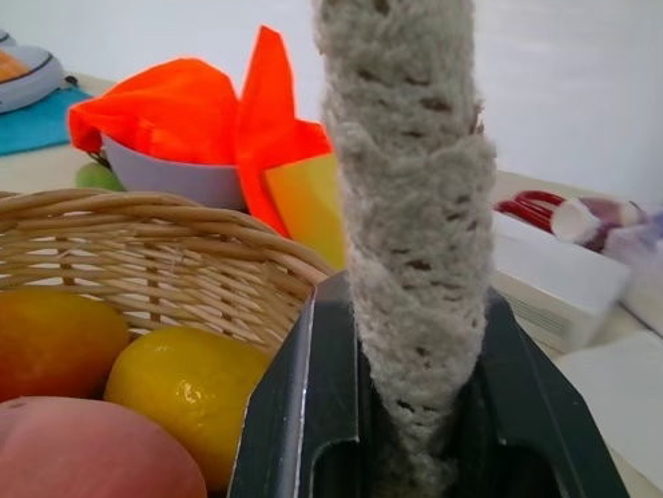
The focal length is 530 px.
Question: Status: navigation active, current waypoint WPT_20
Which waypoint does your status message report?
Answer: The current waypoint is WPT_20.

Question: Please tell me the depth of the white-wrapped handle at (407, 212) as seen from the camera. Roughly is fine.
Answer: Approximately 56 millimeters

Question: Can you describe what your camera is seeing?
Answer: My dark gripper is holding a fuzzy, off-white upright object beside a wicker basket of fruit, with bright orange fabric in a bowl and other items on a table behind.

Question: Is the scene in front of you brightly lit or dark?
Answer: It is brightly lit, with a pale wall in the background.

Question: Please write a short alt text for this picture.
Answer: A robot gripper with a fuzzy off-white object next to a wicker basket of fruit.

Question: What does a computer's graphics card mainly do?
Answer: It processes and produces the images shown on the screen.

